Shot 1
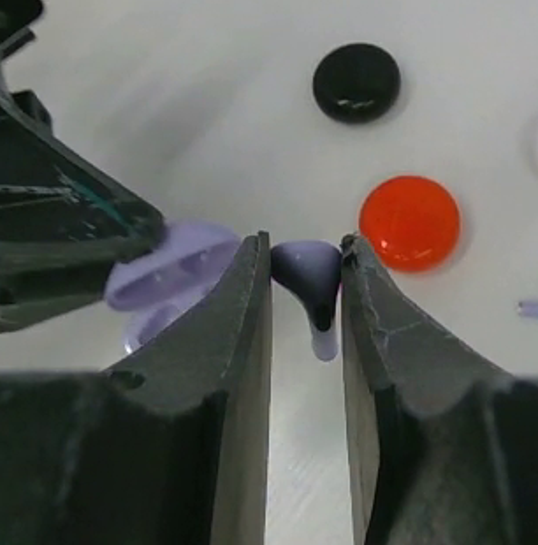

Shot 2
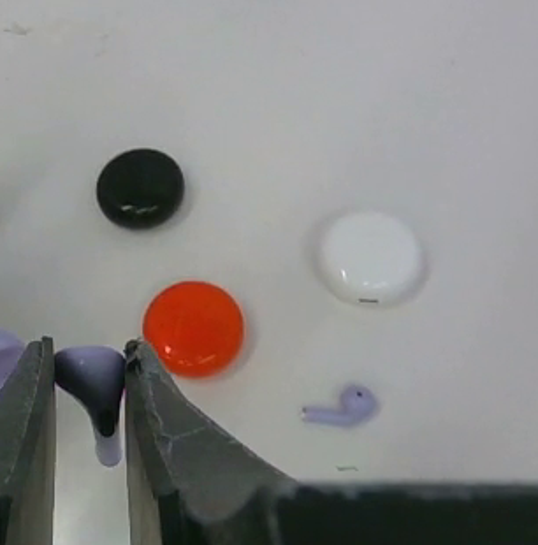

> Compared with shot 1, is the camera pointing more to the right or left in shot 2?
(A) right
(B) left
A
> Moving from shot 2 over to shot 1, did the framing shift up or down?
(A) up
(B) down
B
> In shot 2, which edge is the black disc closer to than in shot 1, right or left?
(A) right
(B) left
B
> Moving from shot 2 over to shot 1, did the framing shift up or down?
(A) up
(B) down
B
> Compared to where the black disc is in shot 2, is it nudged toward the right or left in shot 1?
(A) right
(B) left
A
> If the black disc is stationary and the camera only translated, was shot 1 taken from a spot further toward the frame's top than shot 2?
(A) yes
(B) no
B
